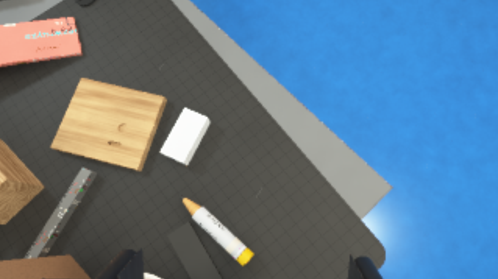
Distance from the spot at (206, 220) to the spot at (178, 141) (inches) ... 3.4
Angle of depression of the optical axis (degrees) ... 70
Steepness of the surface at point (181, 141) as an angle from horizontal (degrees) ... 0
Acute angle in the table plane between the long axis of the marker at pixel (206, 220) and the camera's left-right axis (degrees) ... 43
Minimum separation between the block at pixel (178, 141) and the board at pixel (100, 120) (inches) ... 0.7
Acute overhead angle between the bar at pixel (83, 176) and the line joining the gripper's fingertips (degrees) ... 66
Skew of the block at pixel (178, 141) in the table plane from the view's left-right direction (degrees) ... 64
